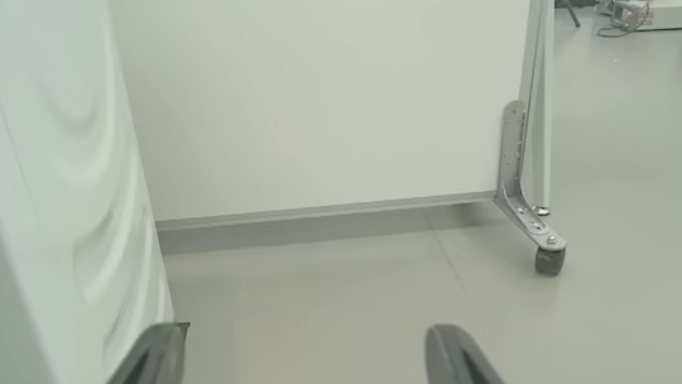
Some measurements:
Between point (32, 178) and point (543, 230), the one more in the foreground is point (32, 178).
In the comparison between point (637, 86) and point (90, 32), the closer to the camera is point (90, 32).
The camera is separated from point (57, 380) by 0.406 m.
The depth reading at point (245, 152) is 1.074 m.
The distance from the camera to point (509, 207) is 1.159 m.
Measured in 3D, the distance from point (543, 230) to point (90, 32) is 0.768 m.
